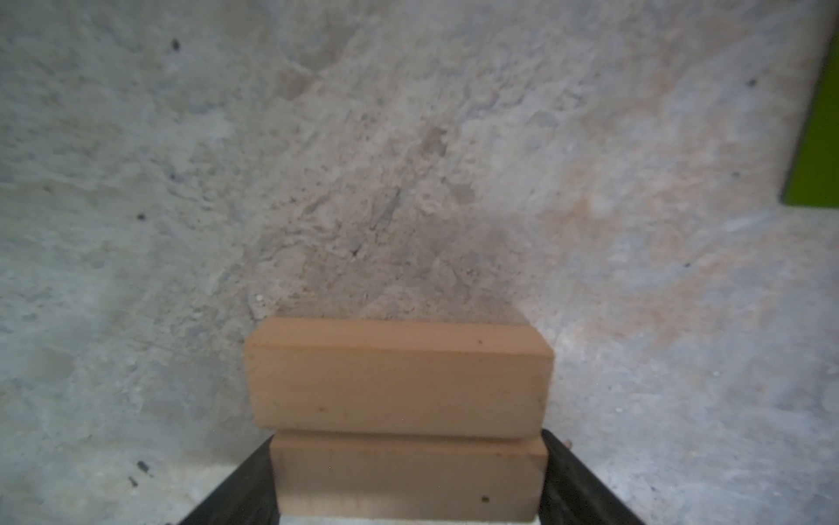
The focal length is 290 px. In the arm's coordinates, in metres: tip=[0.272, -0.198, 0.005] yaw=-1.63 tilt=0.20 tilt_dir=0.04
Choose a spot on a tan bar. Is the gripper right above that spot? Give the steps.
Tan bar: at (408, 481)
Where the gripper would land: (401, 450)
Error right in the picture ≈ 0.002 m
Error up in the picture ≈ 0.005 m (measured in the arm's xy plane; from this camera angle, the point appears below the landing spot)
Picture right, in the arm's axes = (cos(yaw), sin(yaw)) = (cos(-1.63), sin(-1.63)) = (-0.059, -0.998)
Picture up, in the arm's axes = (-sin(yaw), cos(yaw)) = (0.998, -0.059)
Move = error right · picture right + error up · picture up = 0.002 · (-0.059, -0.998) + 0.005 · (0.998, -0.059) = (0.005, -0.002) m
Target = tip + move = (0.272, -0.198) + (0.005, -0.002) = (0.277, -0.200) m
Length of the move = √(0.005² + (-0.002)²) = 0.005 m
Lined up (within 0.02 m)? 0.005 < 0.02, so yes
